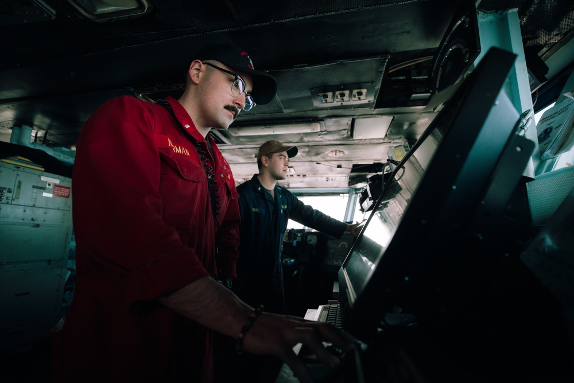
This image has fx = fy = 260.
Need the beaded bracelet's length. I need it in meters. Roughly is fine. About 0.07 meters.
